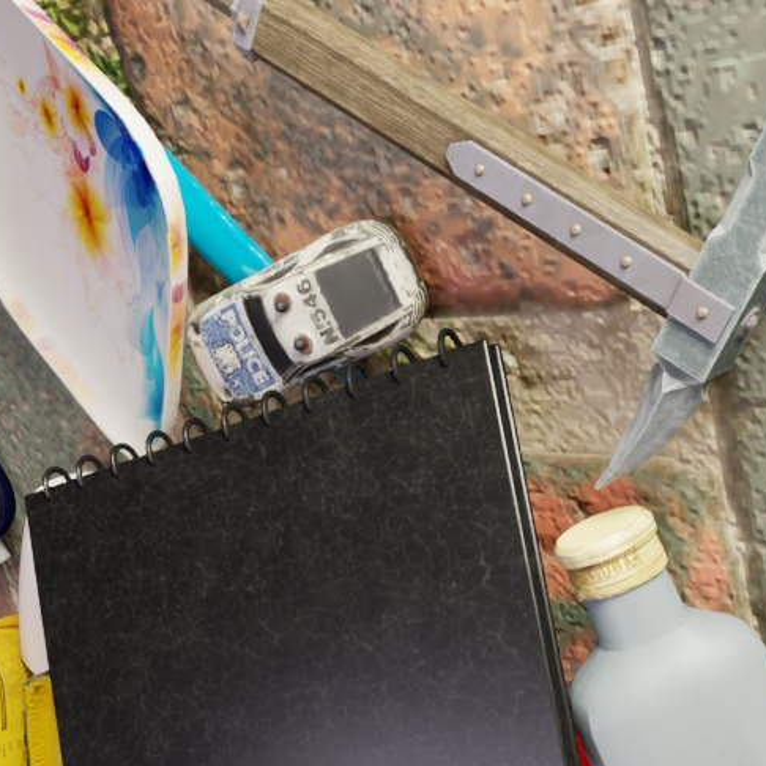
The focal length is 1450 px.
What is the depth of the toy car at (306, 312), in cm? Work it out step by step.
Edges: (199, 370), (413, 263)
Physical span ≈ 9.4 cm
Span in pixels = sqrt((413 - 199)^2 + (370 - 263)^2) = 239 px
Depth = focal length * physical span / span in pixels = 1450 * 9.4 / 239 = 57.0 cm
